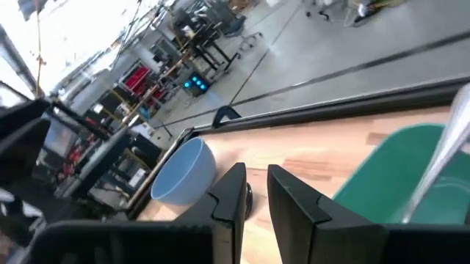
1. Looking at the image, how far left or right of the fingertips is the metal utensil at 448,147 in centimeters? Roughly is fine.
13 cm right
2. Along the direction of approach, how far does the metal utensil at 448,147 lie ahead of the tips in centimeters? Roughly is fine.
5 cm
